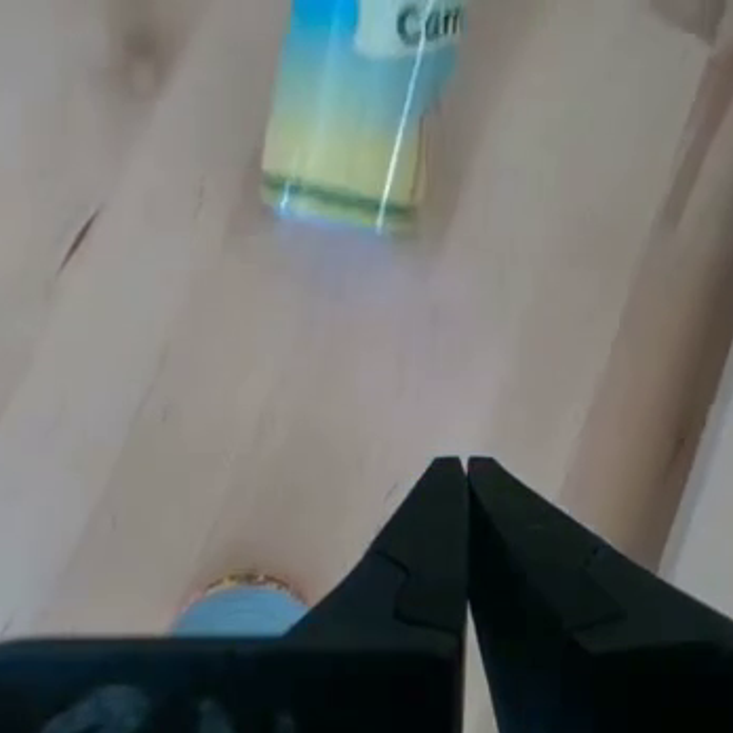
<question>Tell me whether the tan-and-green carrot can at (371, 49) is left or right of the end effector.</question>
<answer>left</answer>
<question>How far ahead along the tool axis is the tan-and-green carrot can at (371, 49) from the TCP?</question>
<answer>Something like 18 centimetres.</answer>
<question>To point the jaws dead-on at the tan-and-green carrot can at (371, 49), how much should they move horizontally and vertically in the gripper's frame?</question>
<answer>You'd move 2 centimetres left and 8 centimetres up.</answer>
